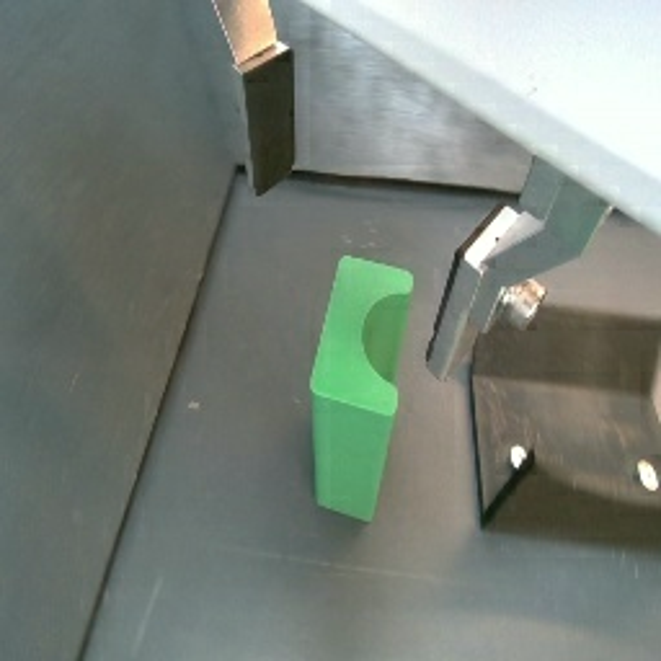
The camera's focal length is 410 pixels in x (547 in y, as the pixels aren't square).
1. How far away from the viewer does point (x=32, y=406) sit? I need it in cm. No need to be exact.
Depth: 21 centimetres.
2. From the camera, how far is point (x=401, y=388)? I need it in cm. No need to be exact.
It's 28 centimetres away.
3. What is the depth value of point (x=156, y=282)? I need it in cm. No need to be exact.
It's roughly 28 centimetres from the lens.
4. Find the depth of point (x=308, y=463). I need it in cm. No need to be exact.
Roughly 26 centimetres from the viewpoint.
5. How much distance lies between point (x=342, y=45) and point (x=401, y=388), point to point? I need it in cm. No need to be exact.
Around 24 centimetres, point to point.
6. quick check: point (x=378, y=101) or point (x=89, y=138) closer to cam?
That would be point (x=89, y=138).
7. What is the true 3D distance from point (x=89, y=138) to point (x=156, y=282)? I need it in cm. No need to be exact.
roughly 8 centimetres
